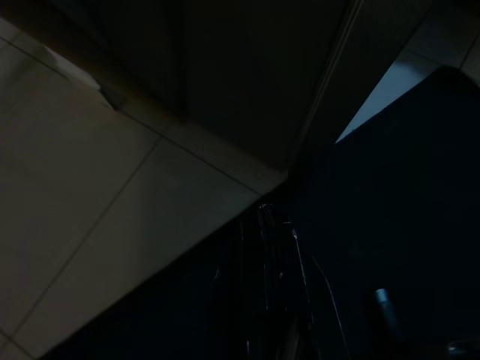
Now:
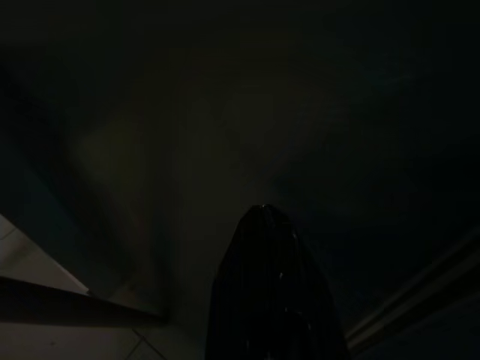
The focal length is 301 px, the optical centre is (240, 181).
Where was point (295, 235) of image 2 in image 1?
on the gripper
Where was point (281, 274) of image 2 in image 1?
on the gripper
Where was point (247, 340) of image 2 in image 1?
on the gripper
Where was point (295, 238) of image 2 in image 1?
on the gripper
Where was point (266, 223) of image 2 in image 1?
on the gripper
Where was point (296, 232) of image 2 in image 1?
on the gripper
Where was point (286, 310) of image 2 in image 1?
on the gripper
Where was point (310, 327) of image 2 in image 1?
on the gripper
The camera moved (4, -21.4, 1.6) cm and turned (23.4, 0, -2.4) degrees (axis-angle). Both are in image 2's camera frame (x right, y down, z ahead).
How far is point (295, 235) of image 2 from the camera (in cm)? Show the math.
In image 1: it moves with the camera, so can't triangulate
Estimated depth ≈ 9.4 cm
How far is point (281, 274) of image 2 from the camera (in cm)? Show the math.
In image 1: it moves with the camera, so can't triangulate
Estimated depth ≈ 7.4 cm
